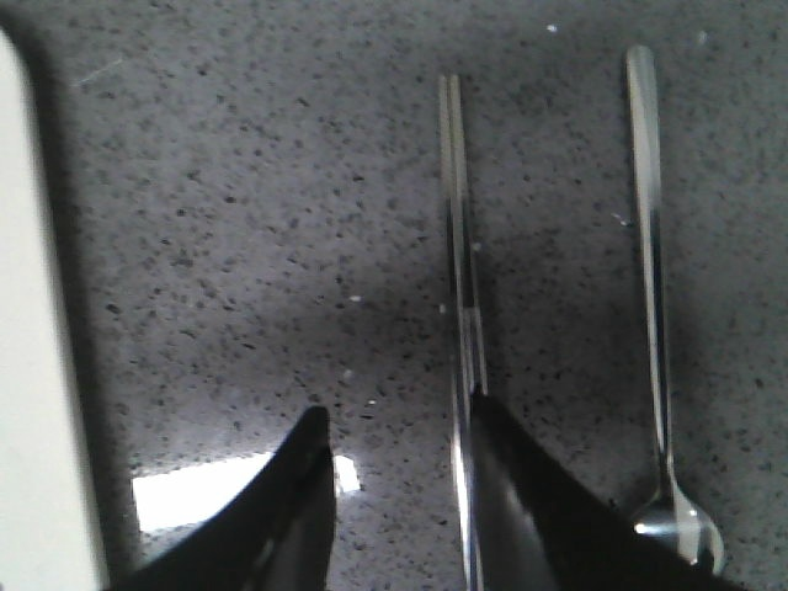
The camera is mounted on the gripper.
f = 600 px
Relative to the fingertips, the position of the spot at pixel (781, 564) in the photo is lower.
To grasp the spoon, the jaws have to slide right.
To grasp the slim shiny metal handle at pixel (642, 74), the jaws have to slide right.
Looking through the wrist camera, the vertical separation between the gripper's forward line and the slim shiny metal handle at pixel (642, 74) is 0.064m up.
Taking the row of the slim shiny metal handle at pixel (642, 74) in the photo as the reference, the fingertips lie below it.
